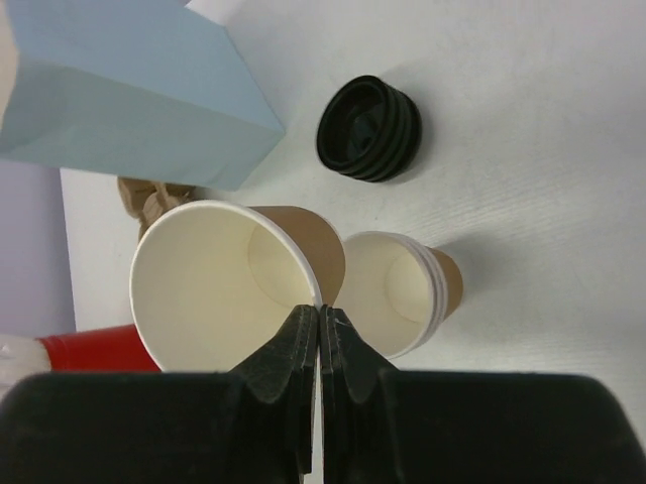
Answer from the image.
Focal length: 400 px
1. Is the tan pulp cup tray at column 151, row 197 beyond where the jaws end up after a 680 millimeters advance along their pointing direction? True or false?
False.
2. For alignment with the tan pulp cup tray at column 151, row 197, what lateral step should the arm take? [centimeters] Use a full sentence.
Measured left/right from the fingertips, the tan pulp cup tray at column 151, row 197 sits 22.3 centimeters left.
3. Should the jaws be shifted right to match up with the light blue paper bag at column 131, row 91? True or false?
False.
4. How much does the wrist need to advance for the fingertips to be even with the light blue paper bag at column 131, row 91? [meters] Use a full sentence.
The axial distance from the jaws to the light blue paper bag at column 131, row 91 is 0.225 meters.
